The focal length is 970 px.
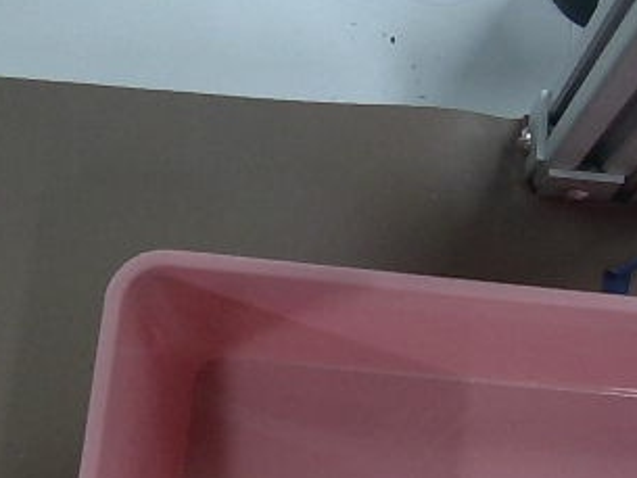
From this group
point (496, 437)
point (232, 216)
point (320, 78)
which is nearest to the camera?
point (496, 437)

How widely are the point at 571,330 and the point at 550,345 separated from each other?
0.061ft

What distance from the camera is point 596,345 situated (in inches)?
11.02

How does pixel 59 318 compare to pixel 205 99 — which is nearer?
pixel 59 318

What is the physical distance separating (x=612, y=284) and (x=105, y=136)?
195mm

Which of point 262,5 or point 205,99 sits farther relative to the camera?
point 262,5

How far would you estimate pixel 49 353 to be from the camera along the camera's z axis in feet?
1.126

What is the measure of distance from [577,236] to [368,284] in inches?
5.30

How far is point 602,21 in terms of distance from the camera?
11.10 inches

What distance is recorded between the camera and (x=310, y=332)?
300 millimetres

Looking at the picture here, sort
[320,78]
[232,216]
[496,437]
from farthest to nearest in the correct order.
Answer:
[320,78], [232,216], [496,437]

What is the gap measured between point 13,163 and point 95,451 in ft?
0.535

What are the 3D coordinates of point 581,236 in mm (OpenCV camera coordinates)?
(96, -1, 355)

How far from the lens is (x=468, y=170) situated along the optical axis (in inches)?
14.23

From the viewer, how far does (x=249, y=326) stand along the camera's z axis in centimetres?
29.9

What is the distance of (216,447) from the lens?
33.3 centimetres

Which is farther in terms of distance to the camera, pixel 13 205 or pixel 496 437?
pixel 13 205

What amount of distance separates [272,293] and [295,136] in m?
0.116

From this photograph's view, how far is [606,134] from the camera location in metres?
0.310

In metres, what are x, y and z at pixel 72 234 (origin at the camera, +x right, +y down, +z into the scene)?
(-0.089, -0.001, 0.356)

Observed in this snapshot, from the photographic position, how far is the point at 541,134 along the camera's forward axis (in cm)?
34.1

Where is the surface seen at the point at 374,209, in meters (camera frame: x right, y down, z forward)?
(0.021, -0.011, 0.358)

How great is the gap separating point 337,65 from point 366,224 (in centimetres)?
16.1
